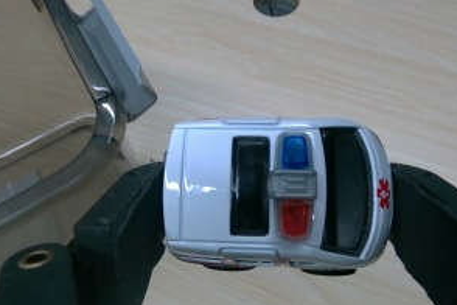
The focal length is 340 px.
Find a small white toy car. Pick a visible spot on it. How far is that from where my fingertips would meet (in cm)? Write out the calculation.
Where the fingertips would meet: at (273, 181), depth ≈ 11.2 cm
Small white toy car: at (257, 181), depth ≈ 7.8 cm
Forward = object depth - fingertip depth = 7.8 - 11.2 = -3.4 cm
Right of the fingertips ≈ -0.6 cm
Down from the fingertips ≈ -0.2 cm
Total distance = √(forward² + right² + down²) = √((-3.4)² + (-0.6)² + (-0.2)²) = 3.5 cm
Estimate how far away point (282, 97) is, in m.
0.310
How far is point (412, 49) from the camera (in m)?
0.327
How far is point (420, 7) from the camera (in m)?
0.351
